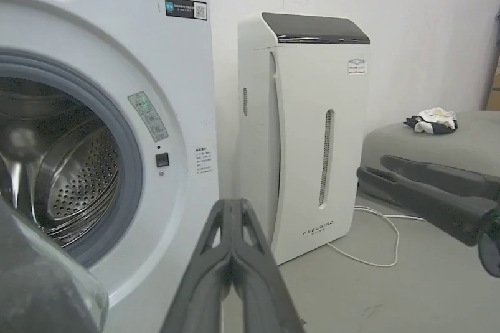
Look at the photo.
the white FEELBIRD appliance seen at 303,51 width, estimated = 0.406 m
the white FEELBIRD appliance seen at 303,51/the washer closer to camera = the washer
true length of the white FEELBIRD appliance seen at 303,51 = 0.736 m
